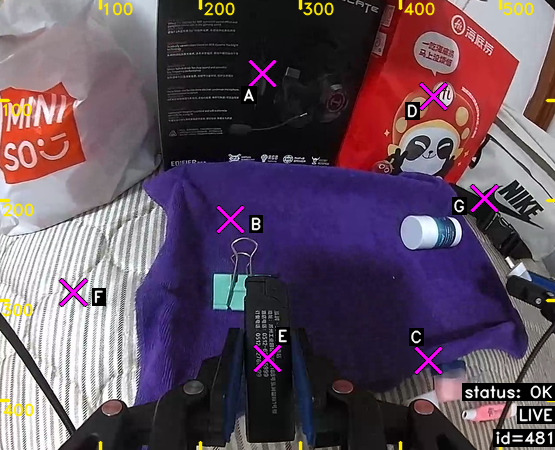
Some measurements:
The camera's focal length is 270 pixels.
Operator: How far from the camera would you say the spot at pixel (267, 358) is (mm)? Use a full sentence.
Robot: The range from the camera to the spot at pixel (267, 358) is 103 millimetres.
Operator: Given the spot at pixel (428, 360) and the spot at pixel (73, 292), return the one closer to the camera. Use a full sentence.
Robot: Of the two, the spot at pixel (428, 360) and the spot at pixel (73, 292), the one nearest the camera is the spot at pixel (428, 360).
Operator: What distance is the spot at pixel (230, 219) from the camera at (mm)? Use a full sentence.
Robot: The estimated depth of the spot at pixel (230, 219) from the camera is 247 millimetres.
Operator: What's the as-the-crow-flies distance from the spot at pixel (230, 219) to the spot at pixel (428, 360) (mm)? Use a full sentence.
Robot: The segment joining the spot at pixel (230, 219) and the spot at pixel (428, 360) has a length of 204 millimetres.
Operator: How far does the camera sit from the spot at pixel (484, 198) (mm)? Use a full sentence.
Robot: From the lens, the spot at pixel (484, 198) is about 353 millimetres away.
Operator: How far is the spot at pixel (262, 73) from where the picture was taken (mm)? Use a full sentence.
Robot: The camera sees the spot at pixel (262, 73) at a depth of 230 millimetres.
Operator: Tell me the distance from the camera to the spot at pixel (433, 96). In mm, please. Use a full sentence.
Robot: Along the camera's viewing axis, the spot at pixel (433, 96) is 255 millimetres out.
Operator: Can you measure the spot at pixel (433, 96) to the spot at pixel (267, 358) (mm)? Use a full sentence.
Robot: The distance separating the spot at pixel (433, 96) and the spot at pixel (267, 358) is roughly 325 millimetres.
